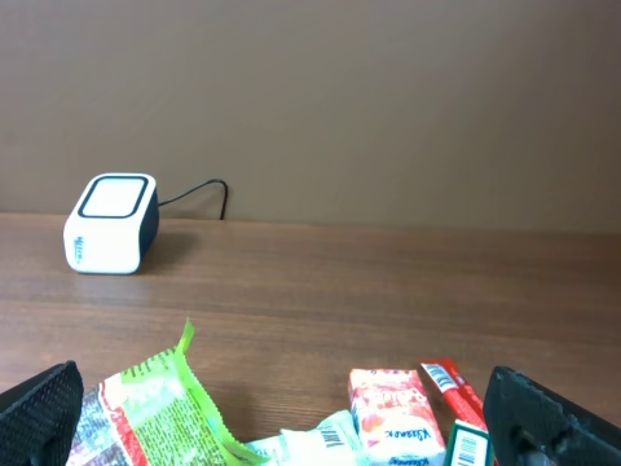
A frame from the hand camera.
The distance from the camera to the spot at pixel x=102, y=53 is 537 mm.
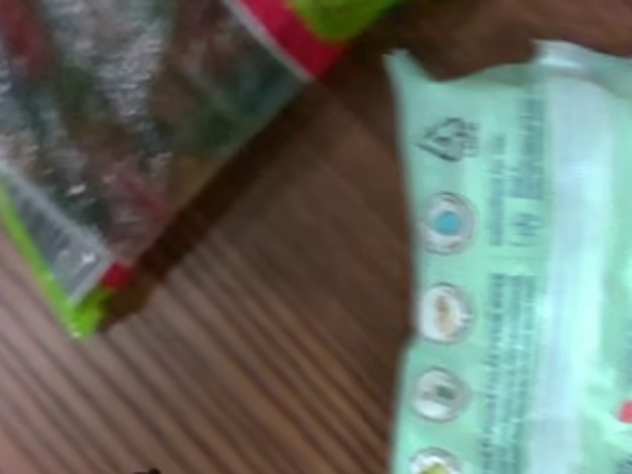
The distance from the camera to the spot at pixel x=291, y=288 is 165 mm.
